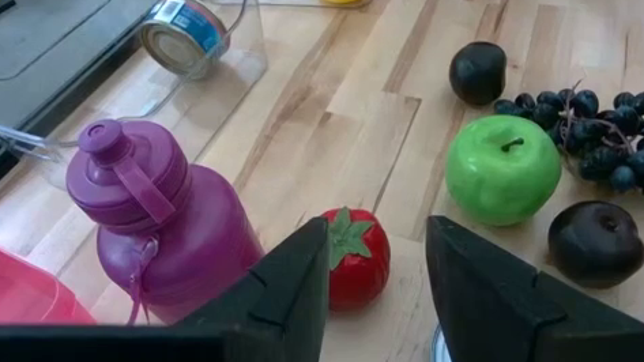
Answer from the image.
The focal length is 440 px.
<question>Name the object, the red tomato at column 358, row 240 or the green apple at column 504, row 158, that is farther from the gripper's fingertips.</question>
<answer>the green apple</answer>
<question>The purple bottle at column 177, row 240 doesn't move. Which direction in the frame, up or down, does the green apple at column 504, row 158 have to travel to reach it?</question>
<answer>down</answer>
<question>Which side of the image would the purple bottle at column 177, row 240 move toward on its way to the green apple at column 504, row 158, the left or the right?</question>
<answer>right</answer>
